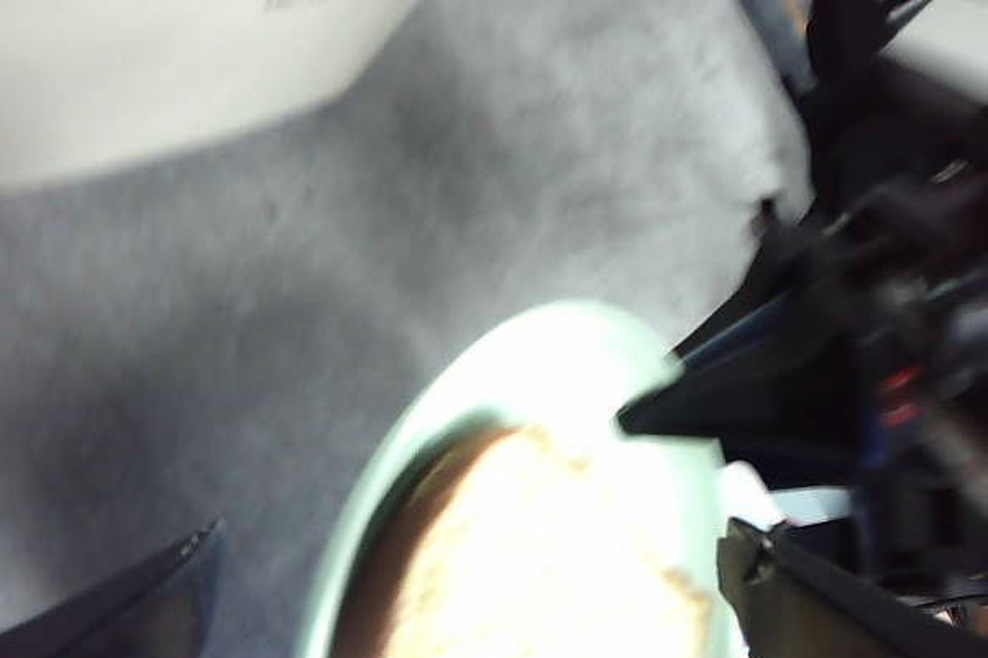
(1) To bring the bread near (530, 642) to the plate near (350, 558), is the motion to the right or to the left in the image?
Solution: Left
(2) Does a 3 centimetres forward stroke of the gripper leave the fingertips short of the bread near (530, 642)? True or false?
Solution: False
